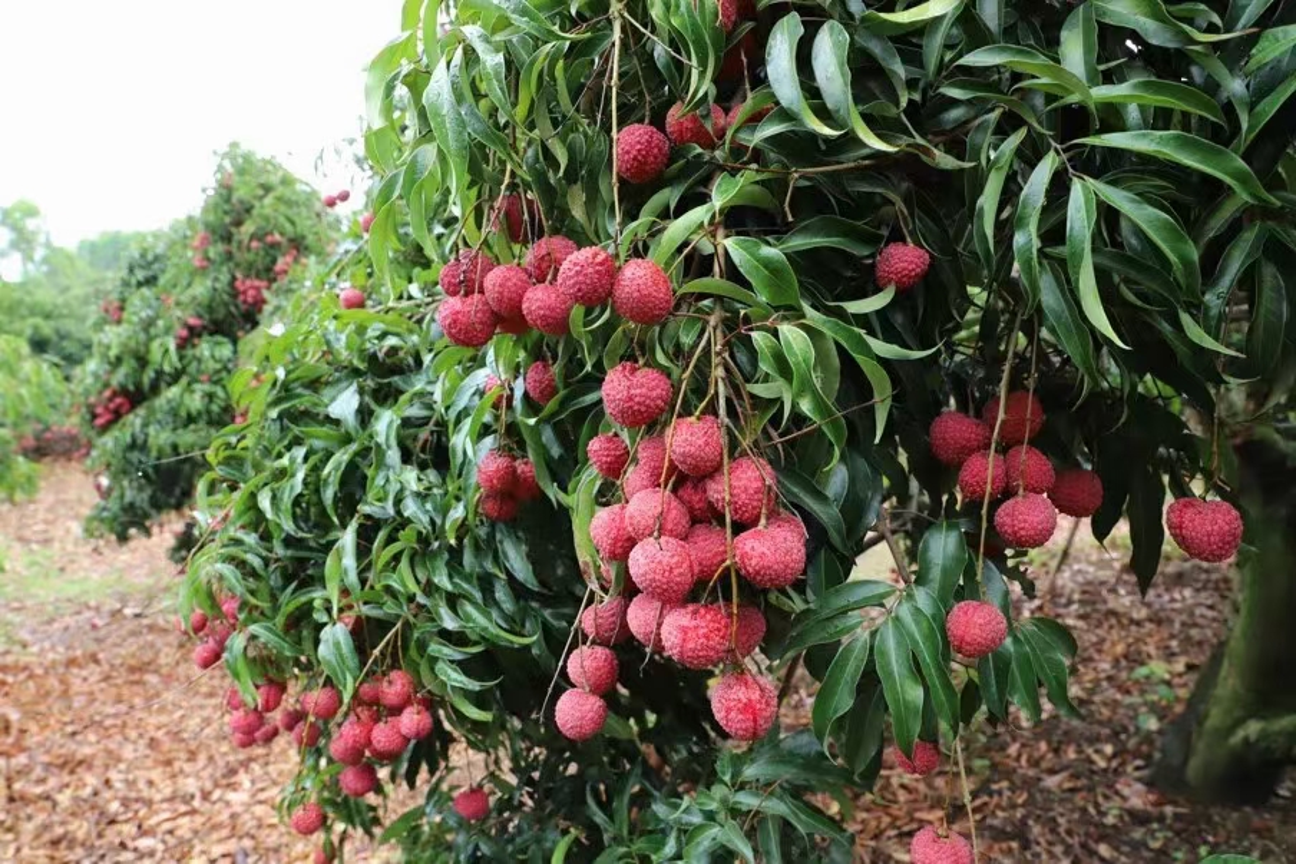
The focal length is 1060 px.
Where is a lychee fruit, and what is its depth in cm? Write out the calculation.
Pixel: (1204, 529)
Edges: (1166, 512), (1240, 543)
Span in the image = sqrt((1240 - 1166)**2 + (543 - 512)**2) = 80 px
True span ~ 4.6 cm
Depth = focal length * true span / span in the image = 1060 * 4.6 / 80 = 61.0 cm
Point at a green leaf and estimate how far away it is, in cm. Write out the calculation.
Pixel: (1187, 158)
Edges: (1071, 142), (1276, 199)
Span in the image = sqrt((1276 - 1071)**2 + (199 - 142)**2) = 213 px
True span ~ 9.8 cm
Depth = focal length * true span / span in the image = 1060 * 9.8 / 213 = 48.8 cm
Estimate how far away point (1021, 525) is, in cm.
57.4
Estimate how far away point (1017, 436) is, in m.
0.612
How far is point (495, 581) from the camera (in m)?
0.840
